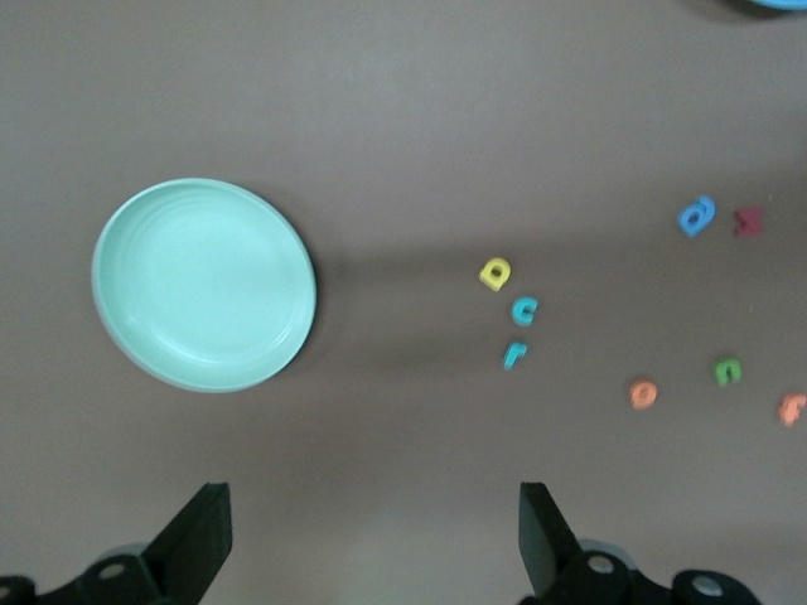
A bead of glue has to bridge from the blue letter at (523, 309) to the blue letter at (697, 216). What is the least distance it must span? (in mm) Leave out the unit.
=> 147
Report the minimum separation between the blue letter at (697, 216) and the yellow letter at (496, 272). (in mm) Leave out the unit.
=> 161
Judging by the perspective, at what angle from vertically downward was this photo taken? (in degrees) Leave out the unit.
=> 16
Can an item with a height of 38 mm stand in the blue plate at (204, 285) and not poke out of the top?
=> no
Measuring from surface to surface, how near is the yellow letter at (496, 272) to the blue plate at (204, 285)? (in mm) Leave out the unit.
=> 153
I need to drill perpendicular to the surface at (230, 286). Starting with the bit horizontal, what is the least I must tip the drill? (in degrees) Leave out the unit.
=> 89
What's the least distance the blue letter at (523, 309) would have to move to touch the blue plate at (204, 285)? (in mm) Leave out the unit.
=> 185
